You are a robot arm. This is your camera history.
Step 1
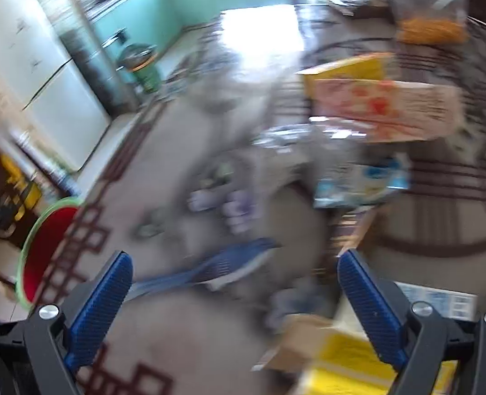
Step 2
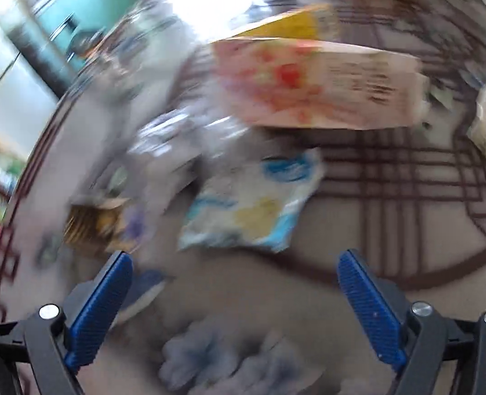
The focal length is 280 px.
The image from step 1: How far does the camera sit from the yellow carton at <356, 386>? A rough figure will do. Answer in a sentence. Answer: I'd say 0.14 meters.
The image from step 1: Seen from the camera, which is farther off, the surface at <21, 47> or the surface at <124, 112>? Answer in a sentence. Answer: The surface at <124, 112> sits farther back.
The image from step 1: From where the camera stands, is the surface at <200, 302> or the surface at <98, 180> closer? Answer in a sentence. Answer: It's the surface at <200, 302>.
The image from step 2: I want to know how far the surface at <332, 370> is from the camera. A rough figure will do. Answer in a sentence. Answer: The depth is 0.15 meters.
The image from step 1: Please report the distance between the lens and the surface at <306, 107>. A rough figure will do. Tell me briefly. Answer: Somewhere near 0.37 meters.
